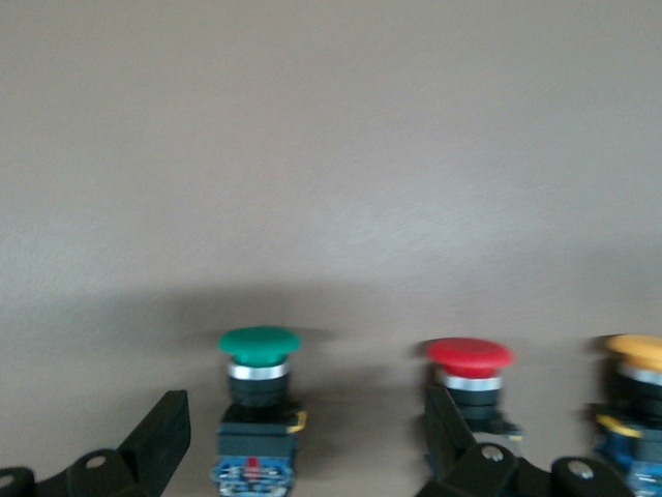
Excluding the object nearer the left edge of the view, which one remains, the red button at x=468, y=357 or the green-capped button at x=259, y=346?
the red button
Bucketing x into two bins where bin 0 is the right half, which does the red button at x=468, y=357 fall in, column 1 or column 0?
column 0
